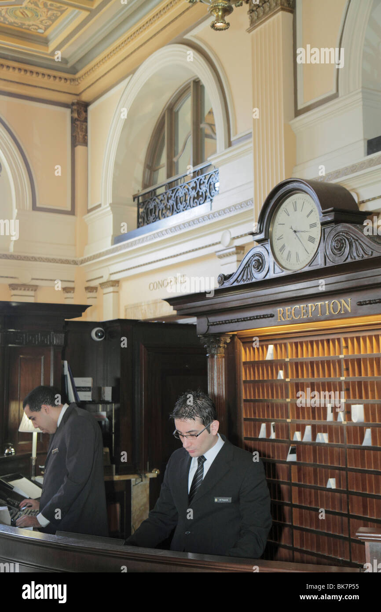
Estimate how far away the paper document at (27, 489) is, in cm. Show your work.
Endpoints: (11, 480), (38, 497)
Actual size ≈ 25.5 cm
Size in the image = √((38 - 11)² + (497 - 480)²) = 32 px
Focal length ≈ 640 px
Depth = focal length × actual size / size in the image = 640 × 25.5 / 32 = 510.0 cm
